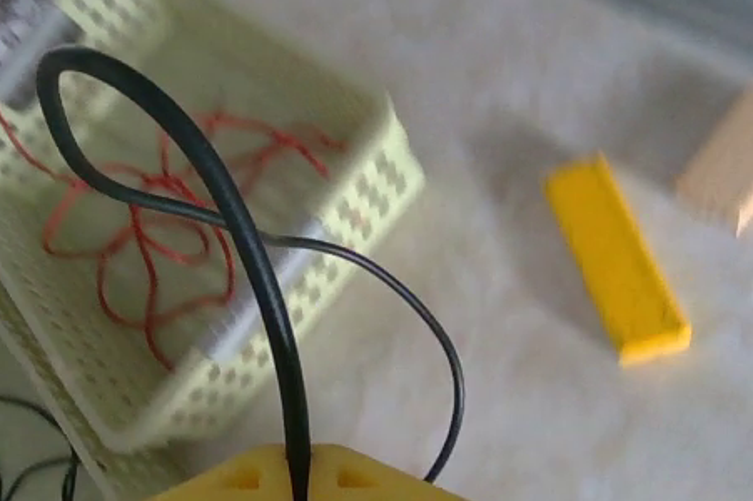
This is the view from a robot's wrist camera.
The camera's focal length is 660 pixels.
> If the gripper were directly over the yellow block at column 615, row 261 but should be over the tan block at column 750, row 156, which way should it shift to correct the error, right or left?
right
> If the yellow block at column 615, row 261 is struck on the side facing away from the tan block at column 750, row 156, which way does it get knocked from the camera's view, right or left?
right
